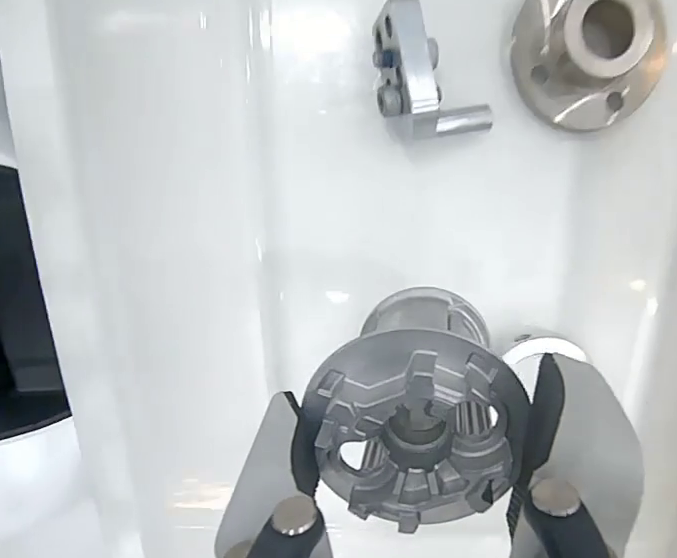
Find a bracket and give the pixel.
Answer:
(413,85)

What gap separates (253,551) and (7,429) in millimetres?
606

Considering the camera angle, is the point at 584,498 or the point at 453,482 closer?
the point at 584,498

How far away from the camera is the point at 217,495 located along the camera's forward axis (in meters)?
0.234

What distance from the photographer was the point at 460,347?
0.334 ft

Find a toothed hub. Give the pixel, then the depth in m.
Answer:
(413, 452), 0.105 m

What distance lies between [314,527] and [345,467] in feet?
0.095

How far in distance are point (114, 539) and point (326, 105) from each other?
8.96 inches

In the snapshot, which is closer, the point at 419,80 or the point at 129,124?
the point at 419,80

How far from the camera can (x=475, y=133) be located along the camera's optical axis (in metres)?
0.196

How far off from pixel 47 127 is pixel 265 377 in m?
0.129

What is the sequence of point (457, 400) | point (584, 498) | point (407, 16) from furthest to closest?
point (407, 16), point (457, 400), point (584, 498)

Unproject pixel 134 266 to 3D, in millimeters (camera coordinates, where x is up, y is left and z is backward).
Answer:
(3, 84, -222)

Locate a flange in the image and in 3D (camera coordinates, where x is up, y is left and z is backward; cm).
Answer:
(588, 40), at (8.5, -8.7, -16.8)

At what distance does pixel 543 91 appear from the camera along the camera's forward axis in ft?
0.578

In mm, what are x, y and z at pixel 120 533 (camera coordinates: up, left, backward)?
(-127, 109, -244)

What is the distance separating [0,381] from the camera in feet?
1.996

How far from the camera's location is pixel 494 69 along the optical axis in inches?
7.49

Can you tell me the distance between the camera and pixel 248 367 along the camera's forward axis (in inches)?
8.78

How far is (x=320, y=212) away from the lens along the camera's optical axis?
21.0 cm
